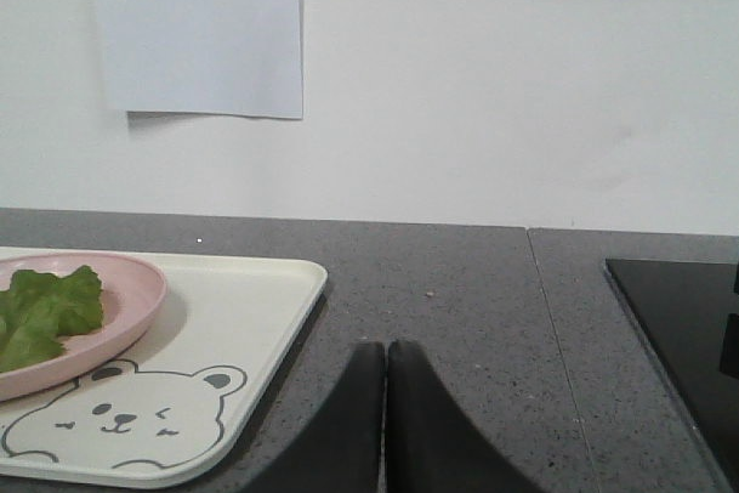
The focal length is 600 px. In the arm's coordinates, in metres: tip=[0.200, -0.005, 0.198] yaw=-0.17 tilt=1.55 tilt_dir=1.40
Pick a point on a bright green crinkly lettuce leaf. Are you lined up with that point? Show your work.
Bright green crinkly lettuce leaf: pixel (44, 306)
Spot straight below the gripper: below the image
Error right in the image ≈ -0.229 m
Error up in the image ≈ 0.263 m
Image right, in the arm's axes = (cos(yaw), sin(yaw)) = (cos(-0.17), sin(-0.17)) = (0.986, -0.169)
Image up, in the arm's axes = (-sin(yaw), cos(yaw)) = (0.169, 0.986)
Move = error right · image right + error up · image up = -0.229 · (0.986, -0.169) + 0.263 · (0.169, 0.986) = (-0.181, 0.298) m
Goal = tip + move = (0.200, -0.005) + (-0.181, 0.298) = (0.019, 0.293) m
Distance to move = √((-0.181)² + 0.298²) = 0.349 m
Lined up (within 0.02 m)? 0.349 ≥ 0.02, so no
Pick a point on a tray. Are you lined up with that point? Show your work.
Tray: pixel (149, 419)
Spot straight below the gripper: below the image
Error right in the image ≈ -0.126 m
Error up in the image ≈ 0.165 m
Image right, in the arm's axes = (cos(yaw), sin(yaw)) = (cos(-0.17), sin(-0.17)) = (0.986, -0.169)
Image up, in the arm's axes = (-sin(yaw), cos(yaw)) = (0.169, 0.986)
Move = error right · image right + error up · image up = -0.126 · (0.986, -0.169) + 0.165 · (0.169, 0.986) = (-0.096, 0.184) m
Goal = tip + move = (0.200, -0.005) + (-0.096, 0.184) = (0.104, 0.179) m
Distance to move = √((-0.096)² + 0.184²) = 0.208 m
Lined up (within 0.02 m)? 0.208 ≥ 0.02, so no
